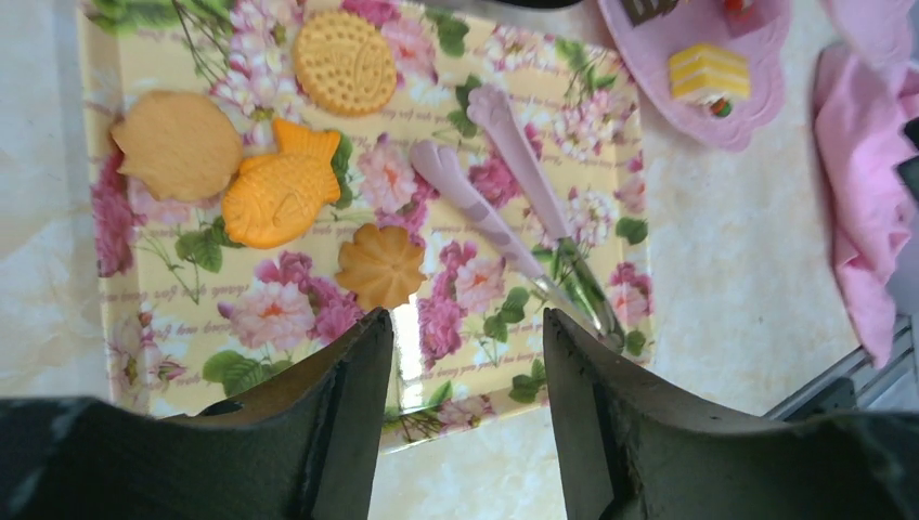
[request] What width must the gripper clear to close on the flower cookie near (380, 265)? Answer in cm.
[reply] 3.7cm.
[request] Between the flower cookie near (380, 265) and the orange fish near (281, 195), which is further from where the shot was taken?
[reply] The flower cookie.
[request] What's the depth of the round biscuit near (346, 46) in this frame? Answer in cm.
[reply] 21.3cm.
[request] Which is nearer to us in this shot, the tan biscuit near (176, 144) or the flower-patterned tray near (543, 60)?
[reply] The tan biscuit.
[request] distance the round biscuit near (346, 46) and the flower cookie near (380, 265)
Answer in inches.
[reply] 4.0in.
